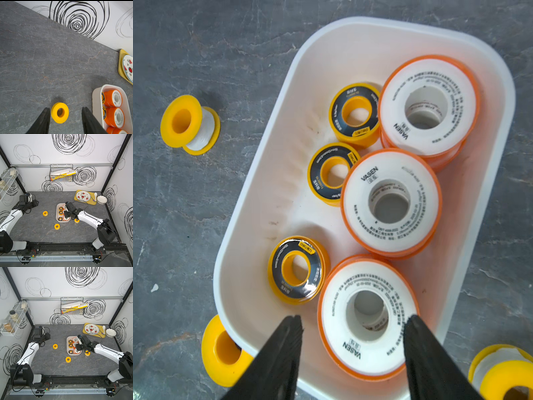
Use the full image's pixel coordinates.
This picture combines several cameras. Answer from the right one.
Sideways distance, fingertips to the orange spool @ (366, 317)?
1.0 centimeters to the right
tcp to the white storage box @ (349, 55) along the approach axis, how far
About 16.2 centimeters
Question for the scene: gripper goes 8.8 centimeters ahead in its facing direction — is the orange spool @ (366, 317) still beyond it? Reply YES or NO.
NO
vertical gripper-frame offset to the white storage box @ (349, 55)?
10.4 centimeters up
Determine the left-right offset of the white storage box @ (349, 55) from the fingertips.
0.3 centimeters to the left
